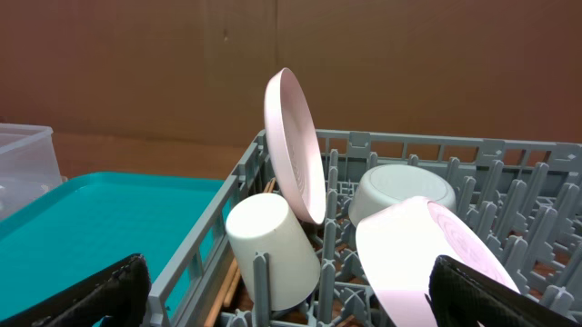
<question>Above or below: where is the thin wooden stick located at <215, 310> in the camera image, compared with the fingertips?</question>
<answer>below</answer>
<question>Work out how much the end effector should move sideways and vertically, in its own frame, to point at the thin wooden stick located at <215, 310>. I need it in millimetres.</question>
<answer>left: 64, then down: 150</answer>
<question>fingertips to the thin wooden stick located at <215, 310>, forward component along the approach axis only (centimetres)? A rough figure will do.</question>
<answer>10</answer>
